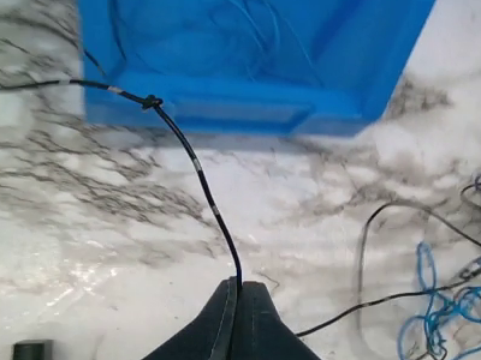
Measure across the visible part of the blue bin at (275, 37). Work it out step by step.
Real size ≈ 14.8 cm
Edges: (82, 38), (416, 38)
Size in the image = 416 − 82 = 334 px
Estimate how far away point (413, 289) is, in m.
0.308
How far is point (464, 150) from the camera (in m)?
0.340
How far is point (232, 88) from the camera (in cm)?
23.0
